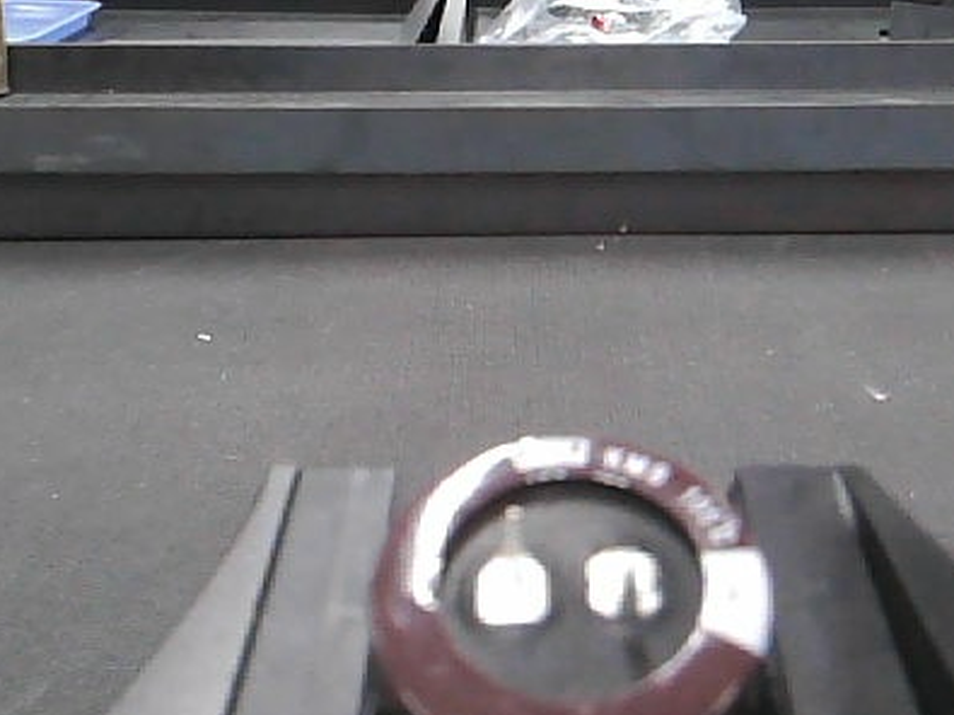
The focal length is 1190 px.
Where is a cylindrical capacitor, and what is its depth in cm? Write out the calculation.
Position in the image: (573, 593)
Opposite edges: (375, 642), (766, 642)
Size in the image = 766 - 375 = 391 px
Physical size ~ 2.9 cm
Depth = focal length * physical size / size in the image = 1190 * 2.9 / 391 = 8.8 cm
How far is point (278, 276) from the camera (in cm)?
63.8
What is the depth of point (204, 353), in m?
0.562
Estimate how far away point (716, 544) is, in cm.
9.4
